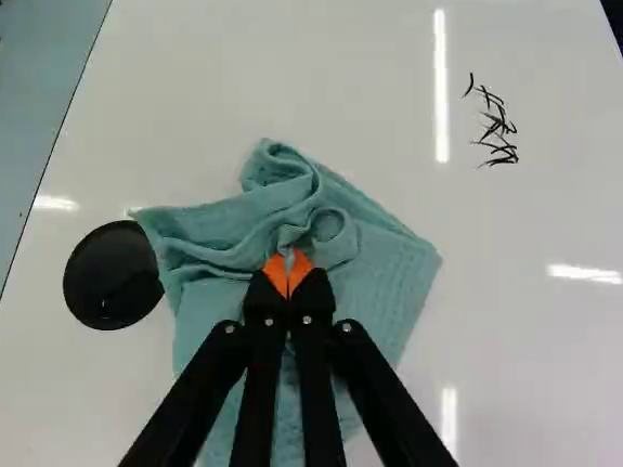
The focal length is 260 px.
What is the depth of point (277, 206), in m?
0.211
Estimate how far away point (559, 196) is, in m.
0.230
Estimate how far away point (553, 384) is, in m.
0.190
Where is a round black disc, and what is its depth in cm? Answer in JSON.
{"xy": [113, 274], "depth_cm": 21.4}
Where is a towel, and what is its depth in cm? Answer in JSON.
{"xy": [375, 272], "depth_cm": 20.1}
